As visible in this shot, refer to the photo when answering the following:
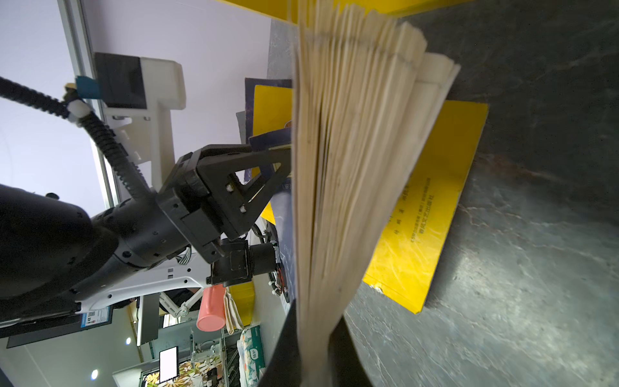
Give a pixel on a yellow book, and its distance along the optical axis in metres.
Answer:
[426,207], 0.156 metres

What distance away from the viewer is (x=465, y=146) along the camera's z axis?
13.9 centimetres

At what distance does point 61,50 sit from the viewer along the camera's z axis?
0.433m

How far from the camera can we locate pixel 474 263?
0.460 feet

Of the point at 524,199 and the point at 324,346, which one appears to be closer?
the point at 324,346

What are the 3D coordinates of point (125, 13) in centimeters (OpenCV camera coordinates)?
(-38.7, -33.5, 44.9)

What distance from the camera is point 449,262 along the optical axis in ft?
0.507

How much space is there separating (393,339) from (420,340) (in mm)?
33

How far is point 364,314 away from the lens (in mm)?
242

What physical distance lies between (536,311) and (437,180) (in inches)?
3.19

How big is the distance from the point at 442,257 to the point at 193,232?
18.9cm

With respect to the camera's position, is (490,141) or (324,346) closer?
(324,346)

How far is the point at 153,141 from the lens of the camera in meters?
0.151

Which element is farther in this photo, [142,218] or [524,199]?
[142,218]

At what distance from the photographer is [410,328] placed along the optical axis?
0.187 meters

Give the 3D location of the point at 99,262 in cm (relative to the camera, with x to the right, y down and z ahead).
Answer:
(-17.3, 5.8, 17.6)

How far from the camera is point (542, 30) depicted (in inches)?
4.26

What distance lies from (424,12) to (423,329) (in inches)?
9.05
